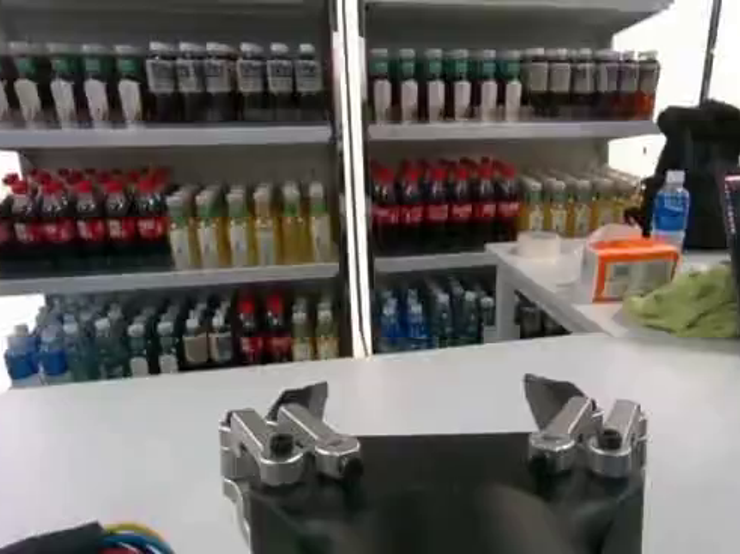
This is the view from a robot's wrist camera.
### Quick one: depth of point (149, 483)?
44.1 cm, roughly.

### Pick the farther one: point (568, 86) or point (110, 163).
It would be point (110, 163).

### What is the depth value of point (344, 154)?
Roughly 119.8 cm from the viewpoint.

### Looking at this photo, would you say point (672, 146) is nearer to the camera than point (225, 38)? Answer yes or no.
yes

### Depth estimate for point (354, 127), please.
Close to 118.3 cm.

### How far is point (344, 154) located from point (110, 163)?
They're about 83.1 cm apart.

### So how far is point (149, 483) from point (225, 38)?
I get 143.5 cm.

